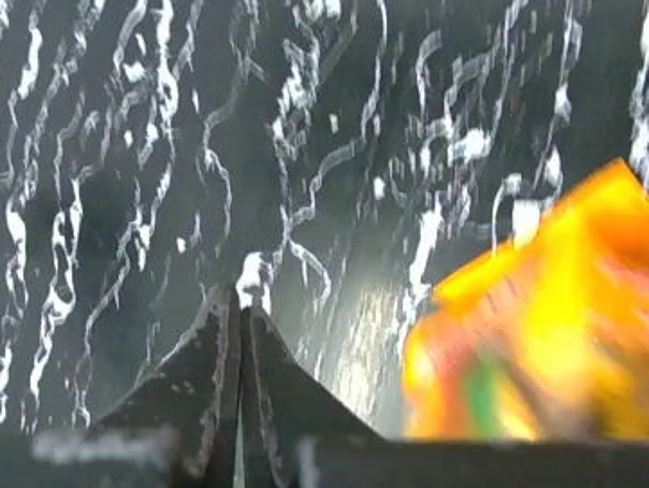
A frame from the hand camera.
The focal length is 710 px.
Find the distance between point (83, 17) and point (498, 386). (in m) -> 0.412 metres
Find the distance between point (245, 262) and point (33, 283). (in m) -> 0.183 metres
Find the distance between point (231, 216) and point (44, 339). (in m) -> 0.176 metres
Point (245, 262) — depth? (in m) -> 0.426 metres
